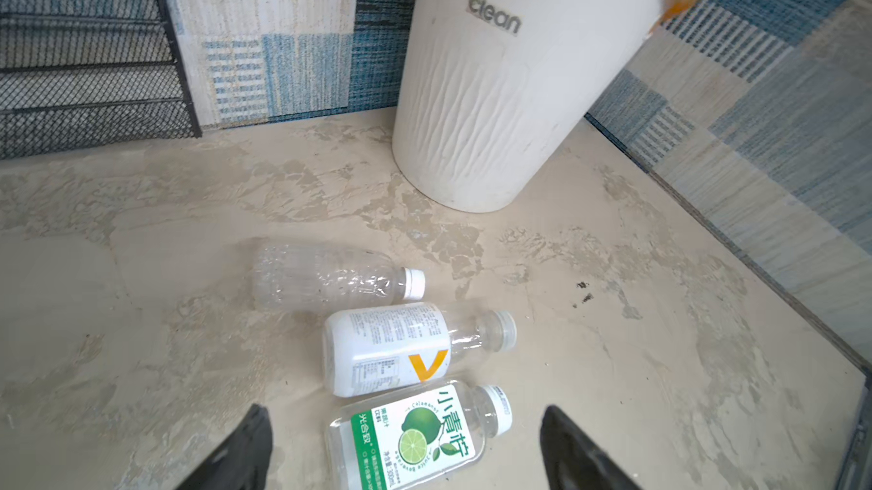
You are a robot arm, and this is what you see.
Distance from the claw tips to the white-label bottle at 390,348 is estimated at 17.1 centimeters.
Distance from the claw tips to the lime bottle at 406,436 is estimated at 18.6 centimeters.
